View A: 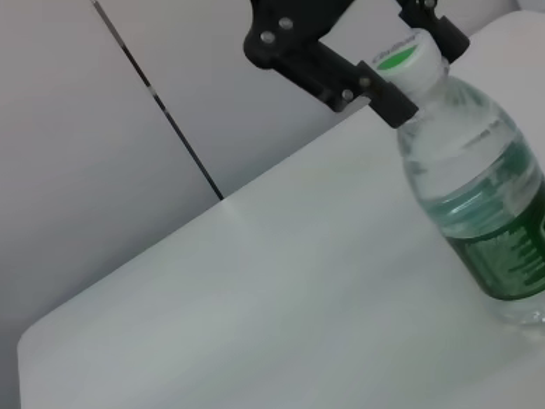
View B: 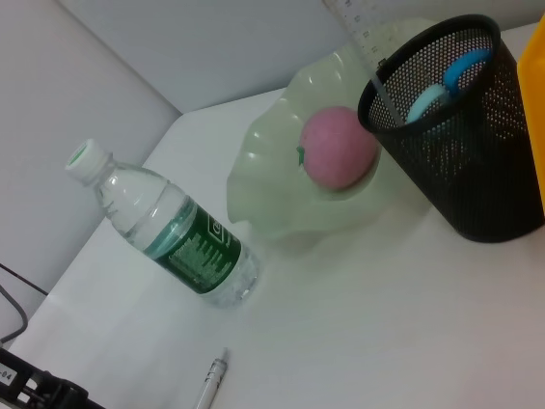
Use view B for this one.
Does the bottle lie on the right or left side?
Left

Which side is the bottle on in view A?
Right

